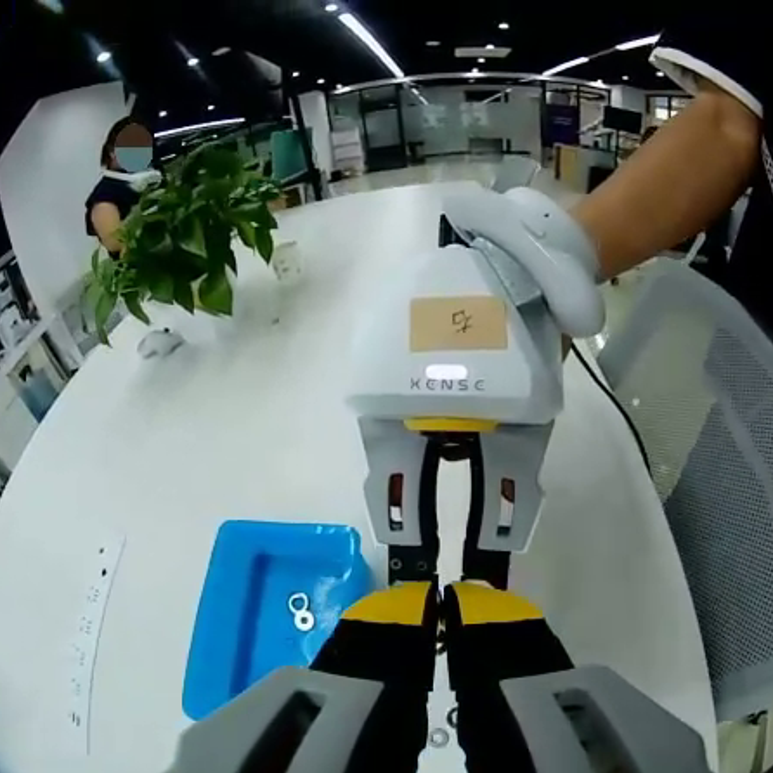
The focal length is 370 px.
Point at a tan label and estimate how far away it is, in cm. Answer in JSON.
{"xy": [441, 321], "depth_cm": 9.5}
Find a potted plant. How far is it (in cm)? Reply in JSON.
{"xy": [210, 198], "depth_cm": 40.7}
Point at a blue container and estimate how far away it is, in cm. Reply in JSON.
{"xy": [248, 636], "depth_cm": 22.8}
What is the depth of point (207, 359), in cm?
53.1
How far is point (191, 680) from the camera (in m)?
0.160
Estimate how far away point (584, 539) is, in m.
0.275
